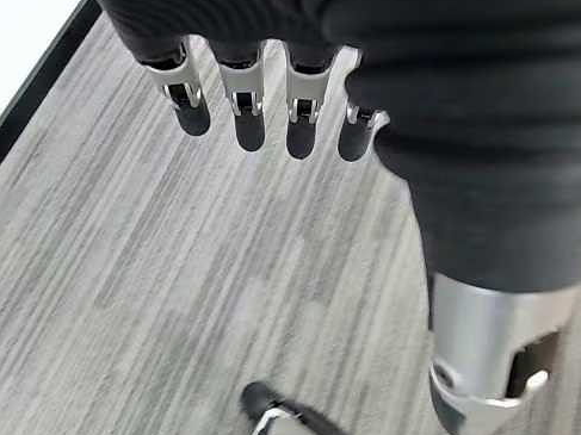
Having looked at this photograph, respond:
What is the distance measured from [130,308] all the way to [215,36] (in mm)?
555

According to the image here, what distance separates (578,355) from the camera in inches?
24.25

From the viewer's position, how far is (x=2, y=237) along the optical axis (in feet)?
1.865

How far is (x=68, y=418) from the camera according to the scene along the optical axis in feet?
1.648

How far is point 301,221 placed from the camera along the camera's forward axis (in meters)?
0.628

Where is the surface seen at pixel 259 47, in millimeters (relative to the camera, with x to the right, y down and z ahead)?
(-11, -56, 127)

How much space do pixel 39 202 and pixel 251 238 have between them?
34.5 cm

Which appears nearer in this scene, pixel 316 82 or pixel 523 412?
pixel 316 82

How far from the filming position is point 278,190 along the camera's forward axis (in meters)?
0.640

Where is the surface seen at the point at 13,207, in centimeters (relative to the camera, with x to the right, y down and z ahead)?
(-44.4, -1.5, 58.4)

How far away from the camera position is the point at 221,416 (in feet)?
1.723

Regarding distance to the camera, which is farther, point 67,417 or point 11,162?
point 11,162

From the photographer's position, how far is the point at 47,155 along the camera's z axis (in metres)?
0.615

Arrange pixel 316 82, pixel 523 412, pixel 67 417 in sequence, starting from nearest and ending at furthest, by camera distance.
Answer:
pixel 316 82 < pixel 67 417 < pixel 523 412

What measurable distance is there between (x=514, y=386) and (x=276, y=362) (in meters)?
0.523

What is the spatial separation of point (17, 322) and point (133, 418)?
22.6cm

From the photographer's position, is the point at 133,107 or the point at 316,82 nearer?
the point at 316,82

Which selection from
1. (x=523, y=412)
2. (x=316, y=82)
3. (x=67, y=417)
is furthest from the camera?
(x=523, y=412)

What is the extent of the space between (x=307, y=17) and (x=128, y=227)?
0.595 meters

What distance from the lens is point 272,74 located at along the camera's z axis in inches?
27.71

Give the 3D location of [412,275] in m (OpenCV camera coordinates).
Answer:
(0.197, 0.096, 0.620)

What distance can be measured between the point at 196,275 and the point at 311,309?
19.1 cm

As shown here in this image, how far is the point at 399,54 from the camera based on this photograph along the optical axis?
5.4cm
